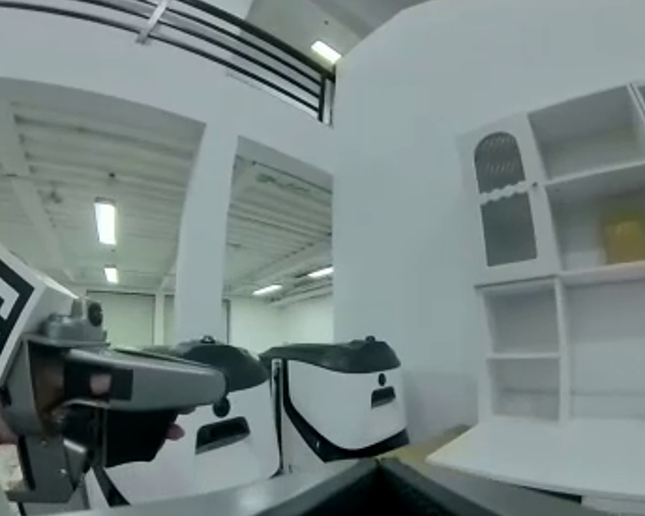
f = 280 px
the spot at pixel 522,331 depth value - 905 mm
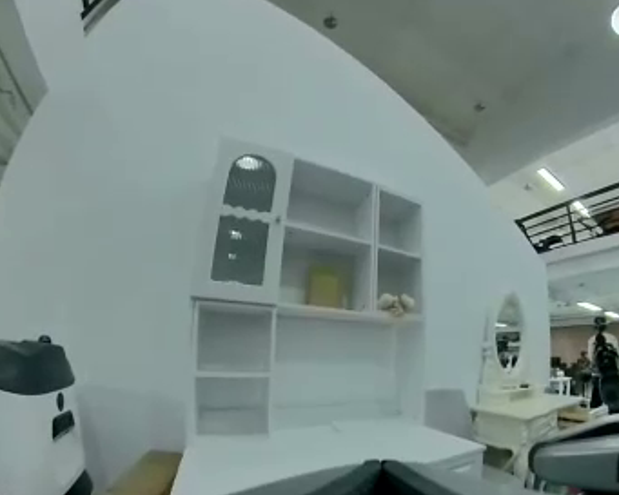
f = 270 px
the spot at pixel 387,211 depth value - 1389 mm
